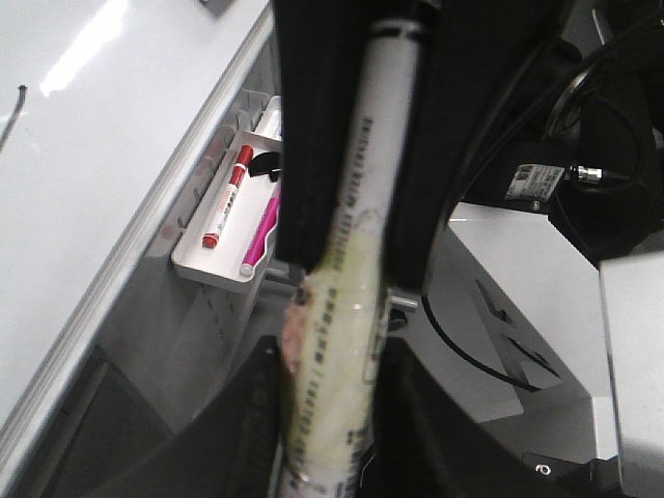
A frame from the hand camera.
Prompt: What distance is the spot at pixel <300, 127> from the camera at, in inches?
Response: 3.3

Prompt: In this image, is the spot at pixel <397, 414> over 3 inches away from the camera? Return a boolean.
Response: true

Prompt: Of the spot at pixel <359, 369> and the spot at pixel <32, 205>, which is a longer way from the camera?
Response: spot at pixel <32, 205>

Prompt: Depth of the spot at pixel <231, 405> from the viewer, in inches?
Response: 3.3

